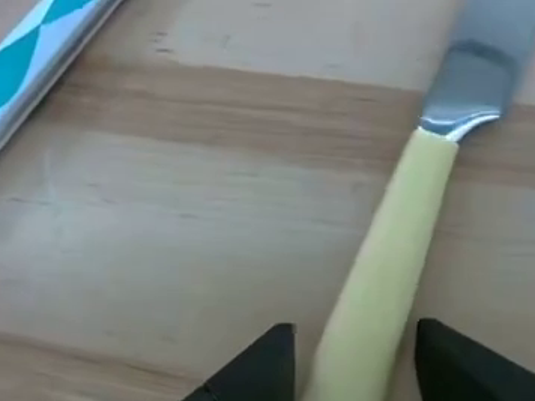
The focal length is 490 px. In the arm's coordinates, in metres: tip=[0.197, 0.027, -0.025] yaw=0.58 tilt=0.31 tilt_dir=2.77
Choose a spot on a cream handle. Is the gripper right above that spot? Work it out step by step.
Cream handle: at (346, 374)
Spot straight below the gripper: (367, 346)
Offset right in the image ≈ -0.002 m
Offset up in the image ≈ 0.001 m
Image right, in the arm's axes = (cos(yaw), sin(yaw)) = (cos(0.58), sin(0.58)) = (0.836, 0.548)
Image up, in the arm's axes = (-sin(yaw), cos(yaw)) = (-0.548, 0.836)
Move = offset right * image right + offset up * image up = -0.002 * (0.836, 0.548) + 0.001 * (-0.548, 0.836) = (-0.002, 0.000) m
Target = tip + move = (0.197, 0.027) + (-0.002, 0.000) = (0.195, 0.027) m
Length of the move = sqrt((-0.002)^2 + 0.000^2) = 0.002 m
Lined up (within 0.02 m)? 0.002 < 0.02, so yes
